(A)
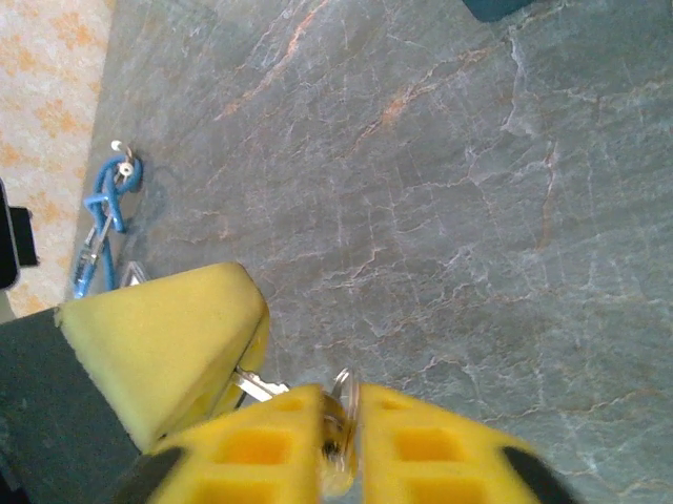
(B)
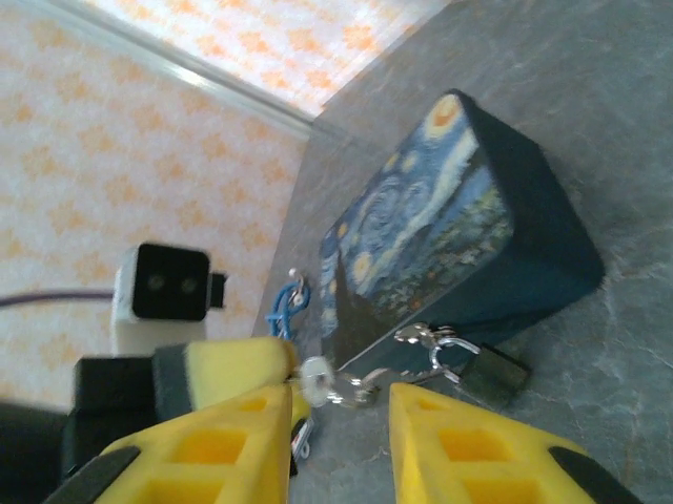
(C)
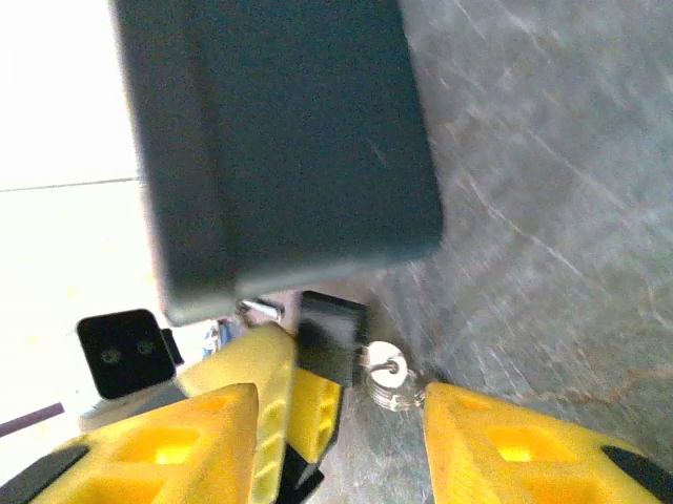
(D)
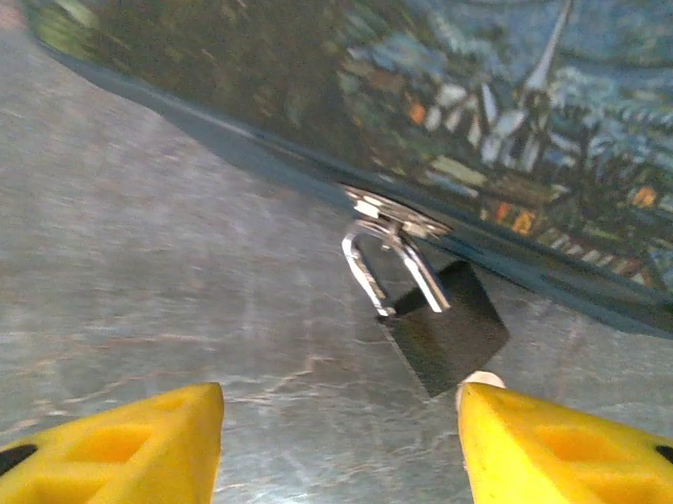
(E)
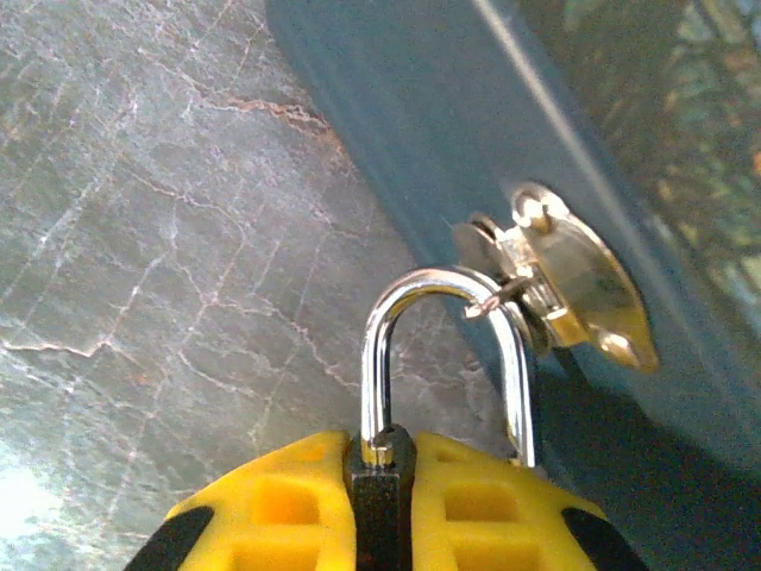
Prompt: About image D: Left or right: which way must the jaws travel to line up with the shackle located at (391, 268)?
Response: right

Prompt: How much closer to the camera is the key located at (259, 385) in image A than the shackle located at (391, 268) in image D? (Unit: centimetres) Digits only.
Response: 2.5

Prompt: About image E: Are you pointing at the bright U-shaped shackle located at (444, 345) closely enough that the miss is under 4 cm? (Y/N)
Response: Y.

